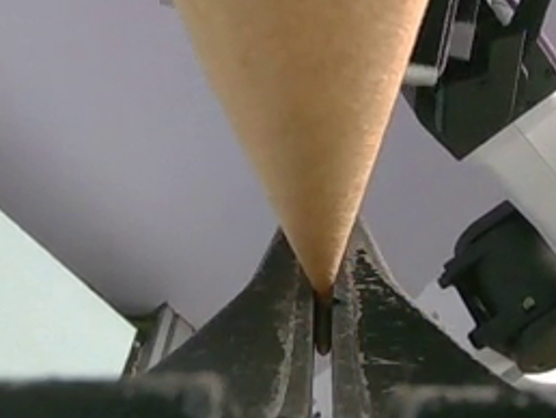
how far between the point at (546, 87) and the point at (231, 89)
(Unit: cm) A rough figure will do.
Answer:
27 centimeters
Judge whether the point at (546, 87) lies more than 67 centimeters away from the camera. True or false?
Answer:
false
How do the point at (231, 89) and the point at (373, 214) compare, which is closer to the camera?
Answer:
the point at (231, 89)
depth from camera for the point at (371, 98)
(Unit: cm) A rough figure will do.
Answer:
11 centimeters
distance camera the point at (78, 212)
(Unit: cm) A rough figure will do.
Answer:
90 centimeters
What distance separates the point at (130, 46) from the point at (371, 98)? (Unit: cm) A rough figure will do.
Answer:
75 centimeters
